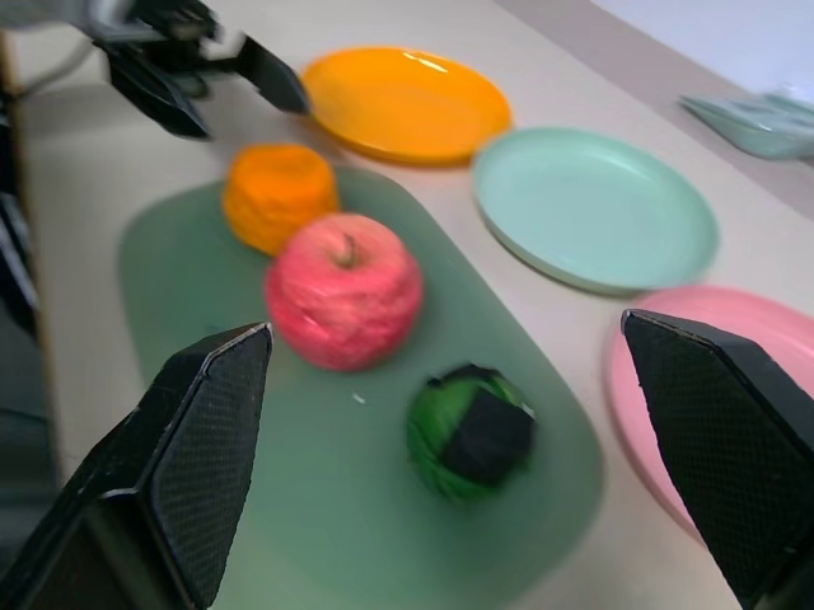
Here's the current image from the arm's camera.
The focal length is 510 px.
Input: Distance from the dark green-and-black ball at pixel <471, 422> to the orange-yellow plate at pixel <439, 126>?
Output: 33.1 centimetres
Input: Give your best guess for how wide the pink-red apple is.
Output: 7.6 centimetres
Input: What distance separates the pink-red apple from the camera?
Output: 23.5 centimetres
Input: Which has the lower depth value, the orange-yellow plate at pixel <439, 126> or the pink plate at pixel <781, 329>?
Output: the pink plate
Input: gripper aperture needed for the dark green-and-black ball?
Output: 5.8 centimetres
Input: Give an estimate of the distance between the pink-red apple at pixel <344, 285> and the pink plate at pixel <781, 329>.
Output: 29.1 centimetres
